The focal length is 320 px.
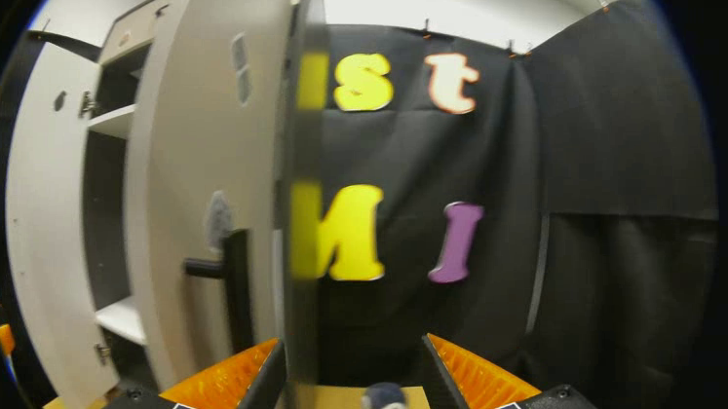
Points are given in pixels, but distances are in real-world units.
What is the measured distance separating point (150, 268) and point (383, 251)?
0.821m

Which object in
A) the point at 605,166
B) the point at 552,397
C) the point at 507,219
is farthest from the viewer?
the point at 507,219

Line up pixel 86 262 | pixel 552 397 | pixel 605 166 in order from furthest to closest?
pixel 605 166
pixel 86 262
pixel 552 397

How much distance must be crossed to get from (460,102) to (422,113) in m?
0.148

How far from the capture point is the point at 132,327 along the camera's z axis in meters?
0.440

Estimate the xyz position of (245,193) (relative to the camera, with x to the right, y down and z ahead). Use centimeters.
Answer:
(-9.9, -1.2, 24.6)

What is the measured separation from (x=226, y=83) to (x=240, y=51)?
42 millimetres

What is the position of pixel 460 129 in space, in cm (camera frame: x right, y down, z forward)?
(31.6, -28.2, 94.7)

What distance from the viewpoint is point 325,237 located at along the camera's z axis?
2.852ft

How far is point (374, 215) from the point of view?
89.4cm

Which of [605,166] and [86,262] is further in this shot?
[605,166]

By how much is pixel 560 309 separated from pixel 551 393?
1.062m

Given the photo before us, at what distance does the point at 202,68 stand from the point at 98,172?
616 millimetres

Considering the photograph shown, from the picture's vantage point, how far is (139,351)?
56.8 centimetres

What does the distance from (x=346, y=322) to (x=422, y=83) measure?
91.0 cm

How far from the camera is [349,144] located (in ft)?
2.973

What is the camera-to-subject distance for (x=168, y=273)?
0.397 feet

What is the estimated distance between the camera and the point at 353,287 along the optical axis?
2.929 feet

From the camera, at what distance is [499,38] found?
1.009 metres

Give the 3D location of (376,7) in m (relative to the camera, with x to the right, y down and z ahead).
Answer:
(0.064, -0.886, 0.980)

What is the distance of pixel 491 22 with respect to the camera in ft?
3.337

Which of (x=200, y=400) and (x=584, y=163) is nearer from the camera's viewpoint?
(x=200, y=400)

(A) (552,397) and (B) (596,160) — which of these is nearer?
(A) (552,397)
